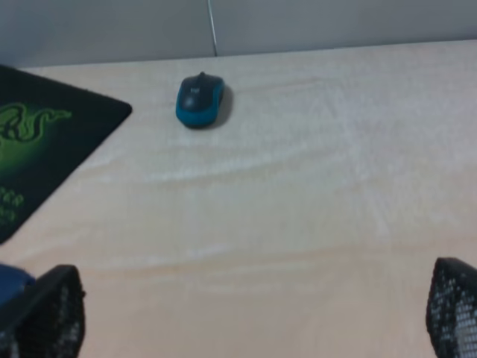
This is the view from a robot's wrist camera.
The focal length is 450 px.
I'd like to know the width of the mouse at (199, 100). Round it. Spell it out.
six centimetres

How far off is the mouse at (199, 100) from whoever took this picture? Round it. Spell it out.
fifty-five centimetres

